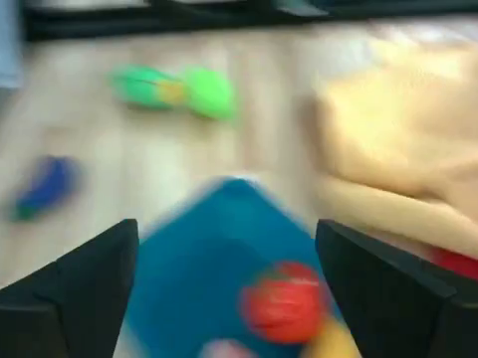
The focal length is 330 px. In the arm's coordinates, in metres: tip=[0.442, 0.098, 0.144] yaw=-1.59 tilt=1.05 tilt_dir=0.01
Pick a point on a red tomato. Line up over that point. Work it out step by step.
Red tomato: at (284, 300)
Spot straight below the gripper: (232, 342)
Offset right in the image ≈ 0.031 m
Offset up in the image ≈ 0.012 m
Image right, in the arm's axes = (cos(yaw), sin(yaw)) = (cos(-1.59), sin(-1.59)) = (-0.019, -1.000)
Image up, in the arm's axes = (-sin(yaw), cos(yaw)) = (1.000, -0.019)
Move = offset right · image right + offset up · image up = 0.031 · (-0.019, -1.000) + 0.012 · (1.000, -0.019) = (0.011, -0.031) m
New position = tip + move = (0.442, 0.098) + (0.011, -0.031) = (0.453, 0.067) m
Length of the move = √(0.011² + (-0.031)²) = 0.033 m
Lined up to begin with (within 0.02 m)? 0.033 ≥ 0.02, so no
